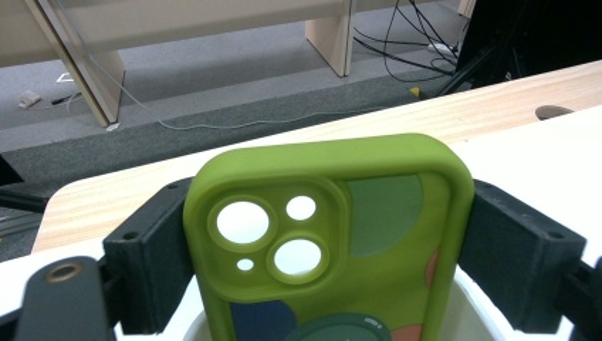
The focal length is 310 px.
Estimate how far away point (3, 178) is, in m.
1.148
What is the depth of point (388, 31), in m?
1.973
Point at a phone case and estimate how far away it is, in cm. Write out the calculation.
Pixel: (324, 222)
Opposite edges: (186, 237), (462, 237)
Span in the image = 462 - 186 = 276 px
True span ≈ 7.6 cm
Depth = focal length × true span / span in the image = 310 × 7.6 / 276 = 8.5 cm
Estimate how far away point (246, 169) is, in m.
0.075
